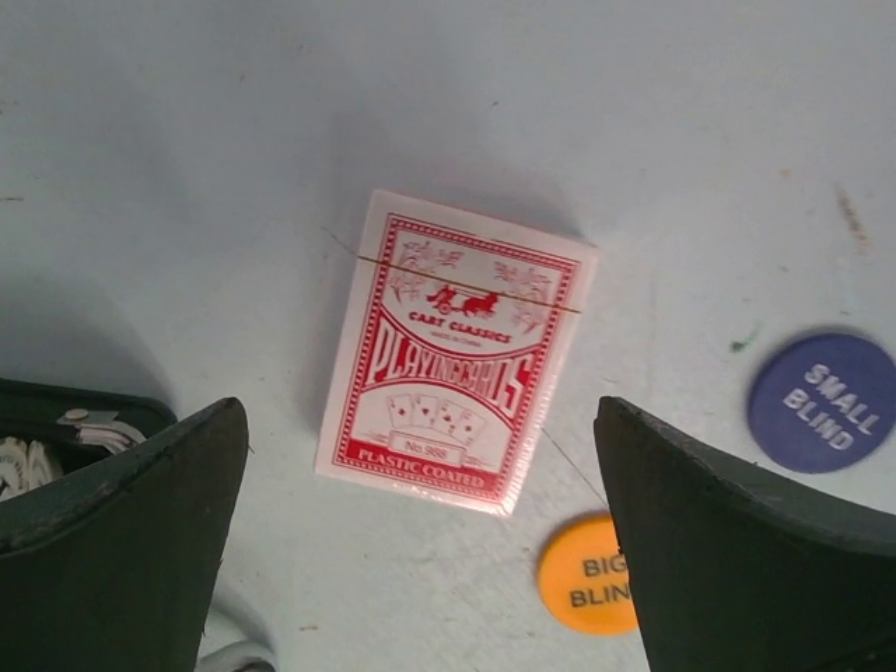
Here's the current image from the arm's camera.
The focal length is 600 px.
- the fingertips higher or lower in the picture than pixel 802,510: higher
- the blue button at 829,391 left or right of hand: right
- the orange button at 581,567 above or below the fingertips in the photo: below
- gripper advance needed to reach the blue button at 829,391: 1.1 inches
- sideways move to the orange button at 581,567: right 2.2 inches
